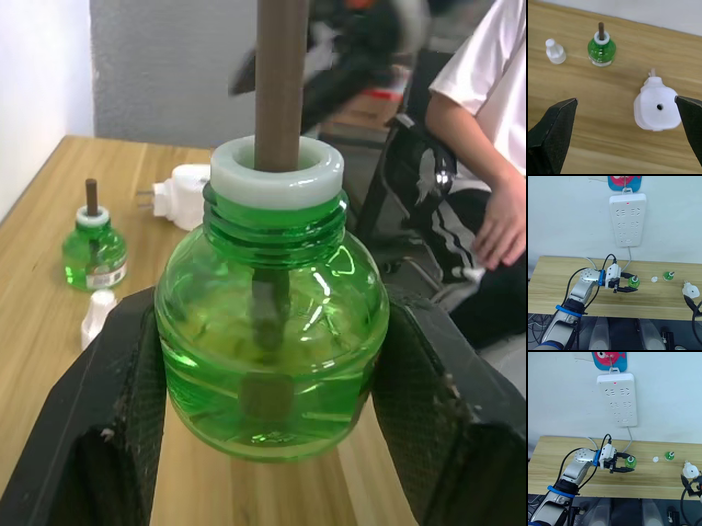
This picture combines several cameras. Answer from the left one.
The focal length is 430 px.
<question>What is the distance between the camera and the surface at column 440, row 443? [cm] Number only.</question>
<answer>6.5</answer>
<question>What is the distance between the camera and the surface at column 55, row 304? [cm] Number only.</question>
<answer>28.9</answer>
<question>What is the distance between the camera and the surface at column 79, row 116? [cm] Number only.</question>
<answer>60.2</answer>
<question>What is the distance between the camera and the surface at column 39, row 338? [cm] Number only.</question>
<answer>26.3</answer>
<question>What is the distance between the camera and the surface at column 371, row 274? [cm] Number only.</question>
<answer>7.6</answer>
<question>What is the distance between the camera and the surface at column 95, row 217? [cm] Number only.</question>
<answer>28.5</answer>
